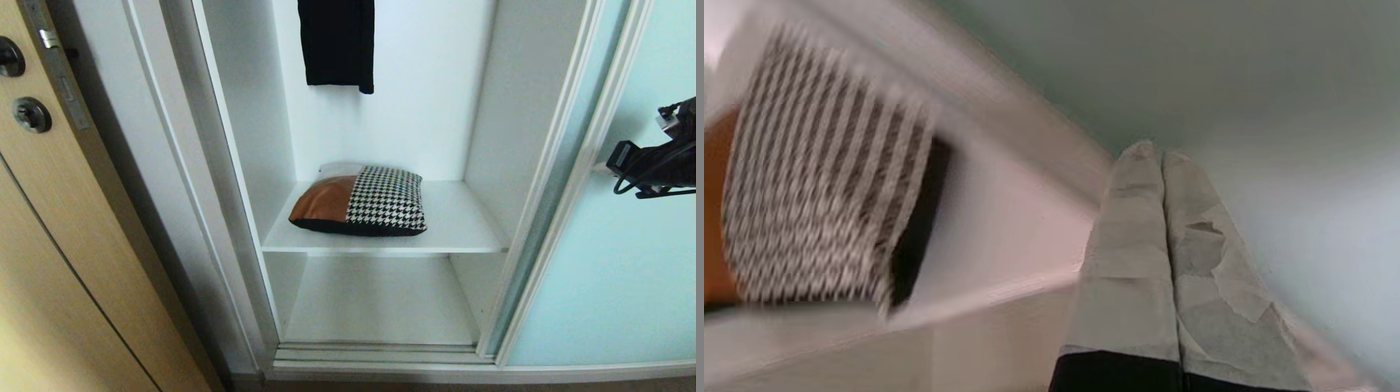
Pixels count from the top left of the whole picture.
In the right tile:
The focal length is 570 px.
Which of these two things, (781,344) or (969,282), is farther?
(781,344)

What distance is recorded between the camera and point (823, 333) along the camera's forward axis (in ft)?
1.984

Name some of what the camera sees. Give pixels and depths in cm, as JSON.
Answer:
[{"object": "cushion", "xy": [801, 205], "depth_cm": 51.0}]

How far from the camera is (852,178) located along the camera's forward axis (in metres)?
0.486

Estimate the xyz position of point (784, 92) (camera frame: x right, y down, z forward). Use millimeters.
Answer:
(-258, -100, 576)

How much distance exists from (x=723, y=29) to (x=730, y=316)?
402mm

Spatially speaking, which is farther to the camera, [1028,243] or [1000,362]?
[1000,362]

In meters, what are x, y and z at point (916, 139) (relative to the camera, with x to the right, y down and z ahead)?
(-0.117, -0.050, 0.509)

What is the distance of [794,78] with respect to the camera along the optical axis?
1.899ft

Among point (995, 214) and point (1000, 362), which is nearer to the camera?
point (995, 214)

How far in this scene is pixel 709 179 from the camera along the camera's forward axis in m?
0.594

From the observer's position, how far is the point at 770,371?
0.848 meters

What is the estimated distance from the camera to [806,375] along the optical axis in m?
0.901

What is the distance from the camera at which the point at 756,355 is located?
654 millimetres

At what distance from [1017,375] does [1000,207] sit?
0.563 metres

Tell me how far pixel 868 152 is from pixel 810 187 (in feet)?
0.202

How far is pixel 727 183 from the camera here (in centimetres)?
58.0

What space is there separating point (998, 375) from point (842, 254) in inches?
23.56
